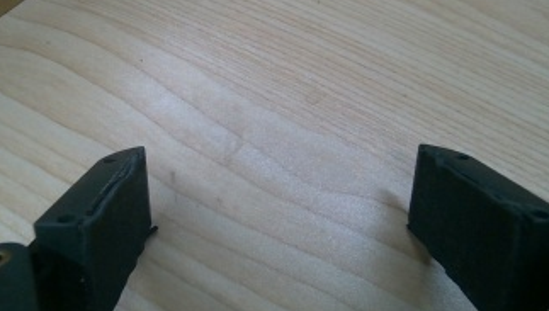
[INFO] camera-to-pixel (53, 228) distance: 0.057 m
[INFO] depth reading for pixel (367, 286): 0.098 m
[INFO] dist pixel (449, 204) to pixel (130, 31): 0.121 m
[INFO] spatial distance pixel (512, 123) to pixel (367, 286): 0.074 m
